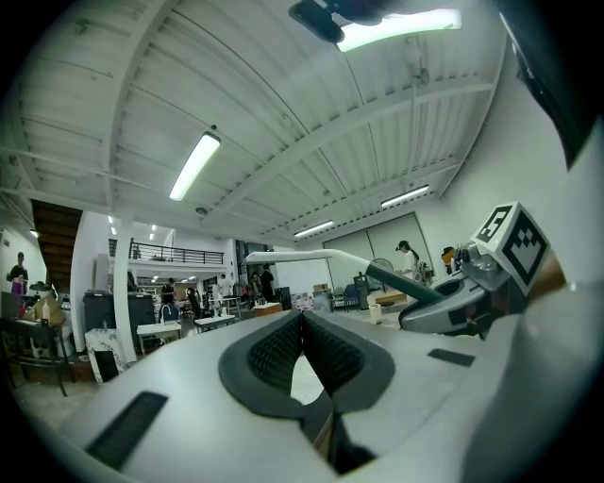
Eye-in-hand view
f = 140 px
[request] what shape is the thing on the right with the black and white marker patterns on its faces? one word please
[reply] cube
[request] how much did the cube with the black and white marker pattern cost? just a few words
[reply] can't tell from the photo
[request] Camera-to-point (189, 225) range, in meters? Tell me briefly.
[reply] Looks like 2.58 metres.
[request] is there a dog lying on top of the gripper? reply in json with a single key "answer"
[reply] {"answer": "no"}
